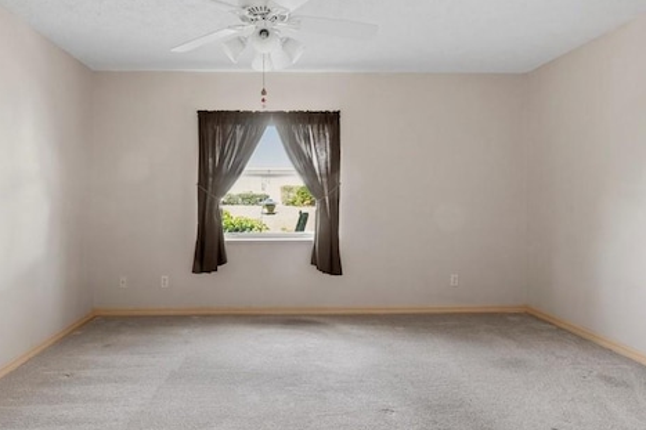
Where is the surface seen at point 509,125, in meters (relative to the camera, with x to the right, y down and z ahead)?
(1.90, -0.92, 5.31)

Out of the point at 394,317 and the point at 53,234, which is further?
the point at 394,317

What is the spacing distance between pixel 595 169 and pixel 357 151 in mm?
2075

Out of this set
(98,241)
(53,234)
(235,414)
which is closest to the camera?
(235,414)

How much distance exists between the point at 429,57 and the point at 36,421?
4131 mm

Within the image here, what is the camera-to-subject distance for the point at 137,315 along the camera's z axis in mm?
4881

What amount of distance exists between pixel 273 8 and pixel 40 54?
231cm

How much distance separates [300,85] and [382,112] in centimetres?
88

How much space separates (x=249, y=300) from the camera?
5.06 meters

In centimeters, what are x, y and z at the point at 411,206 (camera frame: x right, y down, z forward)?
(90, -8, 522)

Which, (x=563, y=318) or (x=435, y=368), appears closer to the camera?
(x=435, y=368)

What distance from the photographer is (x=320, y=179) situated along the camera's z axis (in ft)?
16.5

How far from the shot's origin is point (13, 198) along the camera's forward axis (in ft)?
11.1

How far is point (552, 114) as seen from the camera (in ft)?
16.0

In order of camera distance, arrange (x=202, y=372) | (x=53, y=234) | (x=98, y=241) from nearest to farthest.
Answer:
(x=202, y=372)
(x=53, y=234)
(x=98, y=241)

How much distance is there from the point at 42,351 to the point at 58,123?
1.90 metres

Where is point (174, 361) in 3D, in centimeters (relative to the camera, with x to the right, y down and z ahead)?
(-107, 106, 354)

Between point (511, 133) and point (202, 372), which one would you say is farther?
point (511, 133)

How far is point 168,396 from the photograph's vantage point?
114 inches

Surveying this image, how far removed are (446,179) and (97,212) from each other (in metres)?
3.55

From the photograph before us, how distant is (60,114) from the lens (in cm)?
417

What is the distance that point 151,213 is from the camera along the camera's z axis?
4932 millimetres

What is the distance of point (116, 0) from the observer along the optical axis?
3.18m
